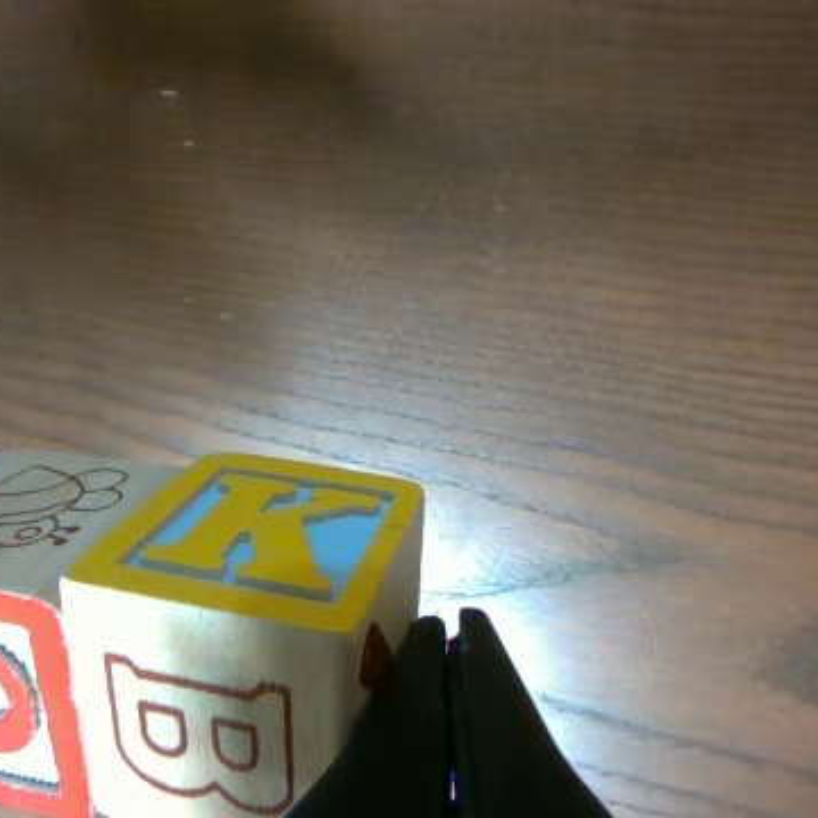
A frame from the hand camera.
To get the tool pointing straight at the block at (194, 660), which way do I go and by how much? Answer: The move is 0.024 metres to the left and 0.016 metres up.
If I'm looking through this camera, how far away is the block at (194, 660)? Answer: Looks like 0.076 metres.
